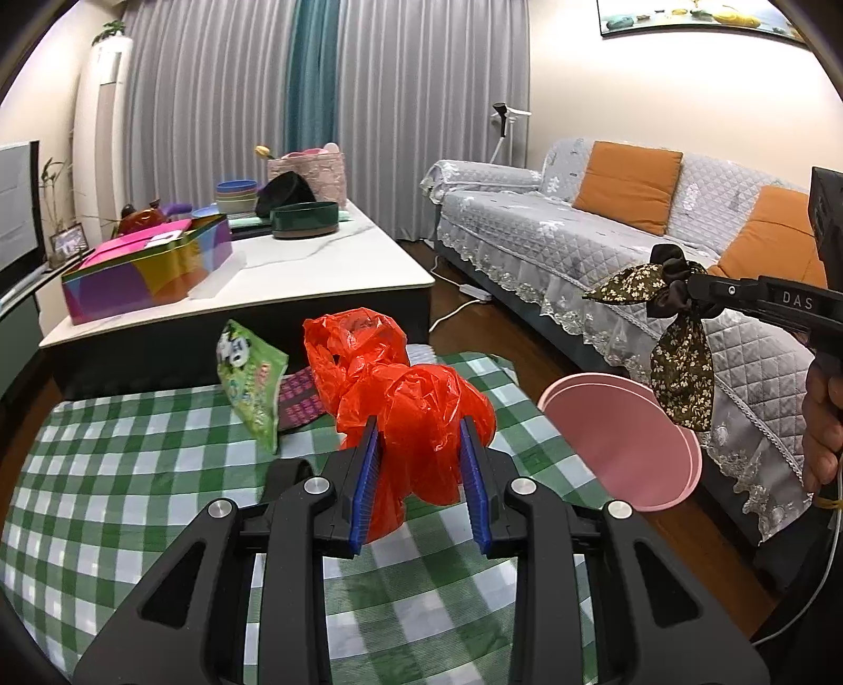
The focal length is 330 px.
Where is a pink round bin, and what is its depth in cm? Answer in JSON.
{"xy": [645, 460], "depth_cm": 40.3}
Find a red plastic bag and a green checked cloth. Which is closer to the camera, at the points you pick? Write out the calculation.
Red plastic bag: pixel (417, 429), depth ≈ 10.9 cm
Green checked cloth: pixel (440, 609), depth ≈ 15.8 cm
Depths: 10.9 < 15.8
Answer: red plastic bag
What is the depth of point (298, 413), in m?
0.30
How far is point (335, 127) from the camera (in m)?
1.68
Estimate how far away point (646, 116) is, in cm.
99.2
